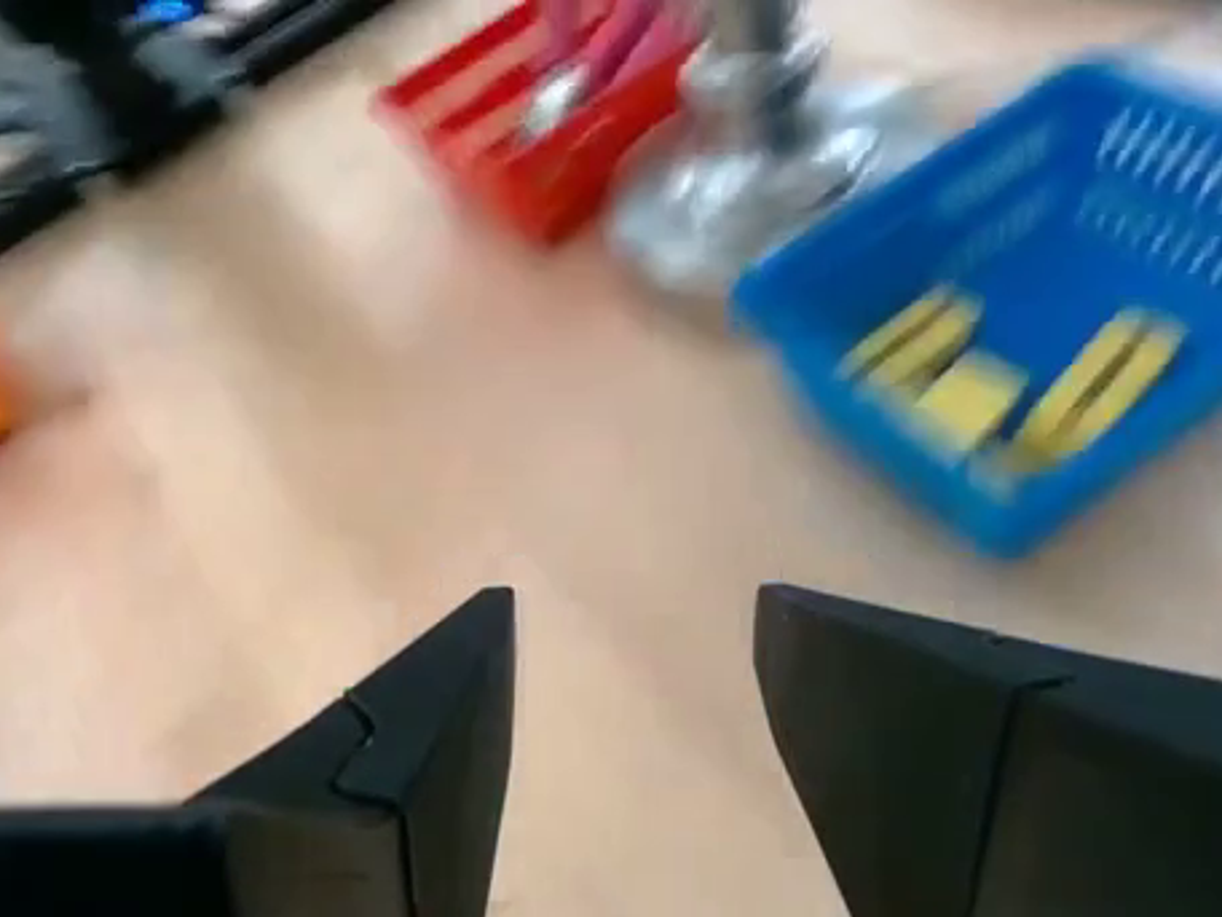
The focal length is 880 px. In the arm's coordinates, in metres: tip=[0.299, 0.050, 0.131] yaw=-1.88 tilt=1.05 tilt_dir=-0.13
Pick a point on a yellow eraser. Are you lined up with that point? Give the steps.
Yellow eraser: at (963, 406)
Spot straight below the gripper: (777, 896)
Gap right in the picture ≈ 0.076 m
Gap up in the picture ≈ 0.125 m
Picture right, in the arm's axes = (cos(yaw), sin(yaw)) = (cos(-1.88), sin(-1.88)) = (-0.304, -0.953)
Picture up, in the arm's axes = (-sin(yaw), cos(yaw)) = (0.953, -0.304)
Move = gap right × picture right + gap up × picture up = 0.076 × (-0.304, -0.953) + 0.125 × (0.953, -0.304) = (0.096, -0.110) m
Goal = tip + move = (0.299, 0.050) + (0.096, -0.110) = (0.395, -0.060) m
Length of the move = √(0.096² + (-0.110)²) = 0.146 m
Lined up (within 0.02 m)? 0.146 ≥ 0.02, so no
